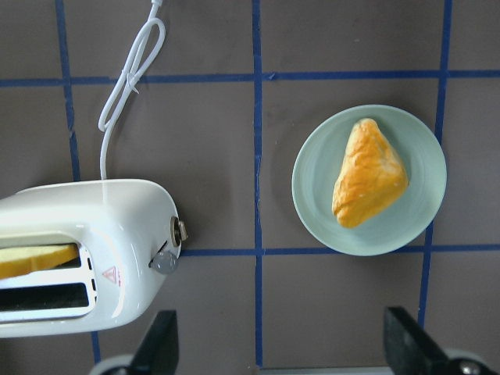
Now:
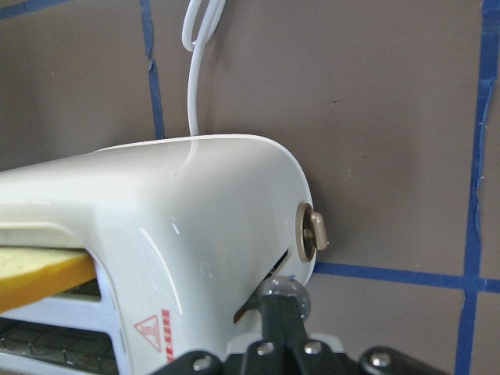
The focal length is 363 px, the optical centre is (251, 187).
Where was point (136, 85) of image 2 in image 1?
[59, 146]
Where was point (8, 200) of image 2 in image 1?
[25, 222]
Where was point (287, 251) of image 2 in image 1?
[166, 240]
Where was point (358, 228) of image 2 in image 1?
[203, 228]
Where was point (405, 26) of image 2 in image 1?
[220, 128]
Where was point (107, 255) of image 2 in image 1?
[89, 243]
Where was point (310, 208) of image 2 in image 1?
[177, 219]
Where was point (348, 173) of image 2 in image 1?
[197, 199]
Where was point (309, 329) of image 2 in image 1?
[178, 291]
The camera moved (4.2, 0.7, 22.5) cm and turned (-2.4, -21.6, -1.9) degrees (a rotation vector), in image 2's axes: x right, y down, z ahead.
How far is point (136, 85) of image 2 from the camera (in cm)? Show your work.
Same point in image 1: (59, 146)
Lens distortion: small
Without the rotation = (59, 146) rotated by (2.4, 21.6, 1.9) degrees = (212, 132)
Shift in x = 212 - 136 = 76 px
Pixels from centre = 212 - 251 = -39 px
Depth = (focal length * move right - pixels from centre * move ahead) / shift = (363 * 4.2 - (-39) * 22.5) / 76 = (1524.6 - (-877.5)) / 76 = 2402.1 / 76 = 31.6 cm
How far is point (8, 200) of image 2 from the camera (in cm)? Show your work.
Same point in image 1: (25, 222)
Lens distortion: small
Without the rotation = (25, 222) rotated by (2.4, 21.6, 1.9) degrees = (185, 198)
Shift in x = 185 - 8 = 177 px
Pixels from centre = 185 - 251 = -66 px
Depth = (focal length * move right - pixels from centre * move ahead) / shift = (363 * 4.2 - (-66) * 22.5) / 177 = (1524.6 - (-1485)) / 177 = 3009.6 / 177 = 17.0 cm
